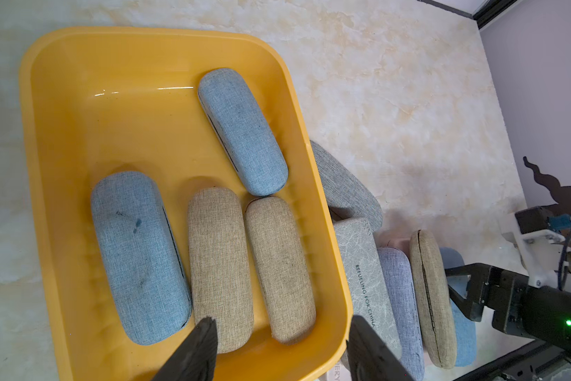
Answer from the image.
For the yellow tray near 51,217 to reach the angled blue case near 242,131, which depth direction relative to the camera is needed: farther or closer? farther
Is the angled blue case near 242,131 more than 3cm in width? Write 1 for yes and 0 for no. 1
Relative to the angled blue case near 242,131, how far left/right, up/down and forward/back is the large blue case near 139,256, using the camera's directions? Give it in centimeters. left by 8.9, down by 12.5, back by 5.5
Going by the image alone, is the yellow tray near 51,217 on the right or the left of the large blue case near 139,256? left
is the angled blue case near 242,131 down or up from the yellow tray near 51,217 in the photo? one word answer up
